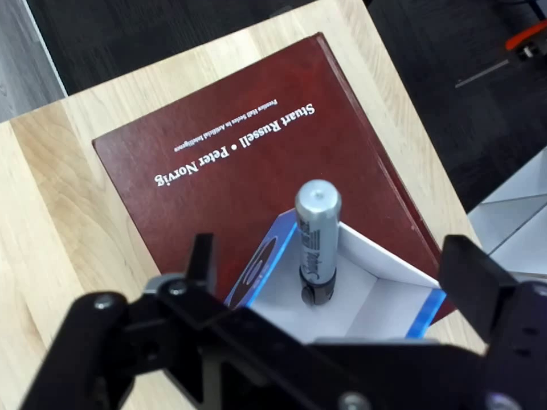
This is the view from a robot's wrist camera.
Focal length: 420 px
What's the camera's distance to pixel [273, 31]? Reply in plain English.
Depth: 14.4 in.
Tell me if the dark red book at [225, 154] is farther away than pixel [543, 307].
yes
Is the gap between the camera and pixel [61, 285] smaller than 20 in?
yes
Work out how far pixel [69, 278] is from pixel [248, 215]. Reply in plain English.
The distance is about 5.9 in.
